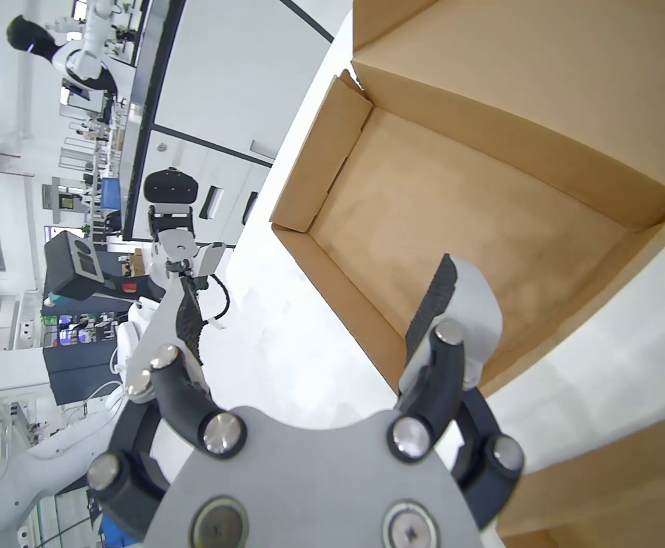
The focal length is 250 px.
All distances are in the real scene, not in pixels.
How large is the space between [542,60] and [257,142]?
658 mm

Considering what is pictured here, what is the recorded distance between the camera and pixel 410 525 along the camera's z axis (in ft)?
0.14

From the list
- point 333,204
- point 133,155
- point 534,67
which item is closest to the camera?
point 534,67

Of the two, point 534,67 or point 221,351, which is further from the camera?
point 221,351

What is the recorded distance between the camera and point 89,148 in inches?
154.20

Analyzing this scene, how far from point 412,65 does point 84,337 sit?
5.23 meters

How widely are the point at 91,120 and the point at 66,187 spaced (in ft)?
4.38

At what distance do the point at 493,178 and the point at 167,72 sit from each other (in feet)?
2.10

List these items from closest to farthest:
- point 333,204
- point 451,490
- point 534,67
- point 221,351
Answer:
point 451,490, point 534,67, point 333,204, point 221,351

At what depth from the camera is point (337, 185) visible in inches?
14.46

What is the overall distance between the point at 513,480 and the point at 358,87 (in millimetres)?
369

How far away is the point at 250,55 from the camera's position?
0.55 m

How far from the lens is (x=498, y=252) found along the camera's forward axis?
8.68 inches

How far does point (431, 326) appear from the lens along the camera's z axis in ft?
0.27

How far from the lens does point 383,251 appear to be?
311mm

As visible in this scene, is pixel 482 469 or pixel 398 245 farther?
pixel 398 245

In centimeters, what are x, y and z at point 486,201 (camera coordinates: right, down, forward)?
(15.9, -6.1, 22.9)

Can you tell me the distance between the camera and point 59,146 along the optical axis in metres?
3.83

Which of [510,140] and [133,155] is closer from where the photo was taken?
[510,140]

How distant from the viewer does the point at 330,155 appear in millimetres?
339

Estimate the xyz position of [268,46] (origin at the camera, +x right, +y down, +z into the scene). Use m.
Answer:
(-0.111, -0.499, 0.546)

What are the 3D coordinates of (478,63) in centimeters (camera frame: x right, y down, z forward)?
(13.2, -16.6, 19.0)

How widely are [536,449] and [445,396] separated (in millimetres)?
236
